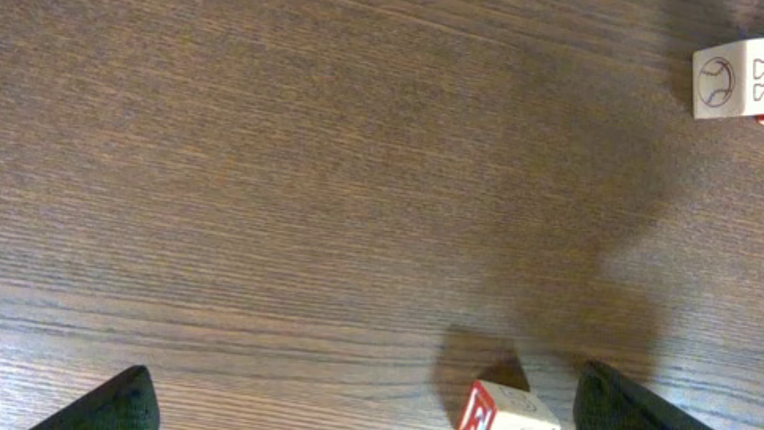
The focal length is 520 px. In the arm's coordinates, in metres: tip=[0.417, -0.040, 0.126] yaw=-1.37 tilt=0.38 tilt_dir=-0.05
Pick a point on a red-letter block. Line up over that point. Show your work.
Red-letter block: pixel (511, 429)
Where the gripper would land: (338, 259)
Offset right in the image ~ 0.071 m
Offset up in the image ~ -0.068 m
Image right, in the arm's axes = (cos(yaw), sin(yaw)) = (cos(-1.37), sin(-1.37)) = (0.199, -0.980)
Image up, in the arm's axes = (-sin(yaw), cos(yaw)) = (0.980, 0.199)
Move = offset right * image right + offset up * image up = 0.071 * (0.199, -0.980) + (-0.068) * (0.980, 0.199) = (-0.053, -0.083) m
New position = tip + move = (0.417, -0.040) + (-0.053, -0.083) = (0.364, -0.123) m
Length of the move = sqrt((-0.053)**2 + (-0.083)**2) = 0.098 m
Lined up to begin with (within 0.02 m)? 0.098 >= 0.02, so no
